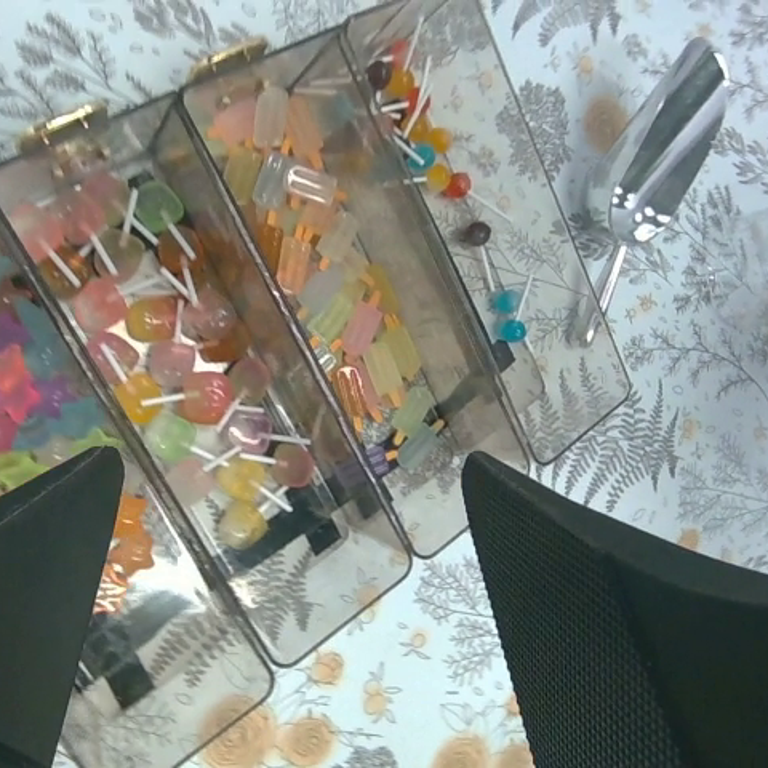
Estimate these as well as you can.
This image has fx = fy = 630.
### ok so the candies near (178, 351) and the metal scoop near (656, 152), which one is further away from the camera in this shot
The metal scoop.

